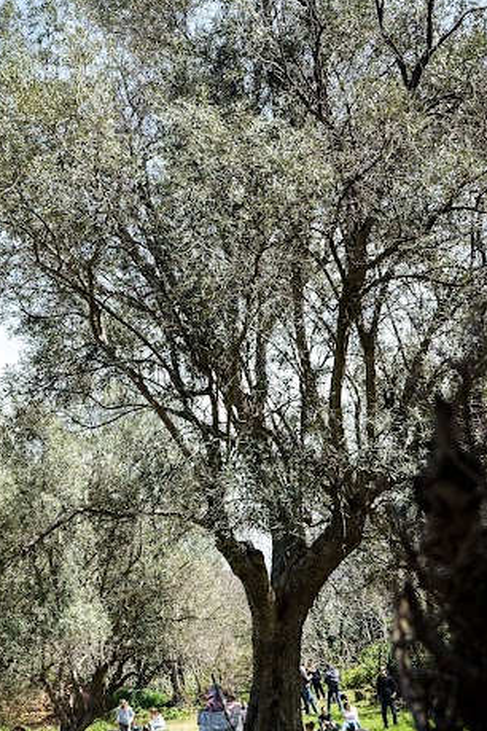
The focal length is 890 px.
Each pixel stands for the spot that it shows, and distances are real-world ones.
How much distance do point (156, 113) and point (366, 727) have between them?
19498mm

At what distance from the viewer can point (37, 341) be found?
14.0 meters

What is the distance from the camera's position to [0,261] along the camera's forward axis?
1268 cm

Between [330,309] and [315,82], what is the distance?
11.0 ft

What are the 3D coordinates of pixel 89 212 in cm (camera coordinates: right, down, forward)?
(-204, -203, 1171)

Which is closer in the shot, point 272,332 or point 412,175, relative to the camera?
point 412,175

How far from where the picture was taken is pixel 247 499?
11101 millimetres

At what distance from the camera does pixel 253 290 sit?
11200 mm

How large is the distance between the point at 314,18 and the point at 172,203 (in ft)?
12.2

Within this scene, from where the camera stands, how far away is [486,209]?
11.2m

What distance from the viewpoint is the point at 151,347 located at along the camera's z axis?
507 inches

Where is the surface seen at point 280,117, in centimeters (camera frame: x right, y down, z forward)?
(54, -362, 1302)

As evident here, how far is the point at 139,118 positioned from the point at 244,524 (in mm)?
6520

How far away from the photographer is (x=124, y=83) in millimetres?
14024

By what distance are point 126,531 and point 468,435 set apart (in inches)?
744

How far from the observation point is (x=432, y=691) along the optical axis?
217cm

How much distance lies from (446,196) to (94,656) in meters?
14.2

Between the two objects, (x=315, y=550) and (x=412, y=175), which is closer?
(x=412, y=175)

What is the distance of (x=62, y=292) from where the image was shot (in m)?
13.0

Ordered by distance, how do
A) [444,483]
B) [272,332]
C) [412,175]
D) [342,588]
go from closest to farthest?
[444,483], [412,175], [272,332], [342,588]

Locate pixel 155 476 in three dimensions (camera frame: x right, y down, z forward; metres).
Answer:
(-1.23, 1.55, 12.36)

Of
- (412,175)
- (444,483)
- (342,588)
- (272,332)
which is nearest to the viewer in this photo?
(444,483)
